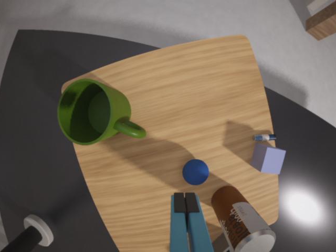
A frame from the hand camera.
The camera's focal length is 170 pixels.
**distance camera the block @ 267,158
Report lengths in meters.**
0.218m

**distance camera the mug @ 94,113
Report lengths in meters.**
0.253m

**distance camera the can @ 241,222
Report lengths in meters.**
0.157m

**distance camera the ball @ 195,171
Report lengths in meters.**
0.222m

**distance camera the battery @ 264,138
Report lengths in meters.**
0.245m

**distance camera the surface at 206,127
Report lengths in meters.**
0.256m

